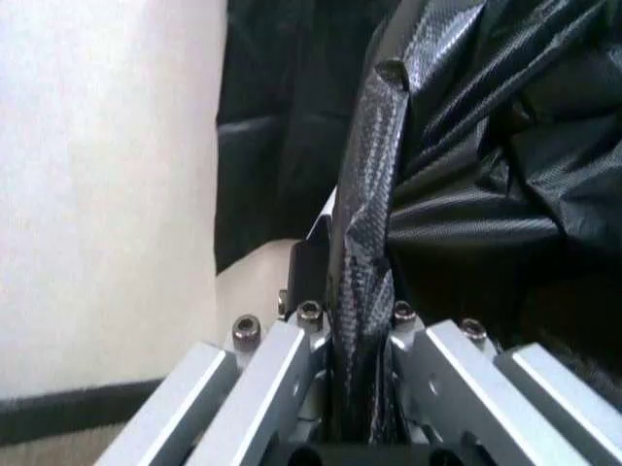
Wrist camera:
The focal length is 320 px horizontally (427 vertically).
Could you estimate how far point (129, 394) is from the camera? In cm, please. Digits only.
40.0
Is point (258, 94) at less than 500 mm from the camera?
yes
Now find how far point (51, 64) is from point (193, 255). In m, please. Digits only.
0.179
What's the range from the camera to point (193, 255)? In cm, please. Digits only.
35.5
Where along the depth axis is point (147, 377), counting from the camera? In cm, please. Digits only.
39.8
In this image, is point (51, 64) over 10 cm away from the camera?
yes
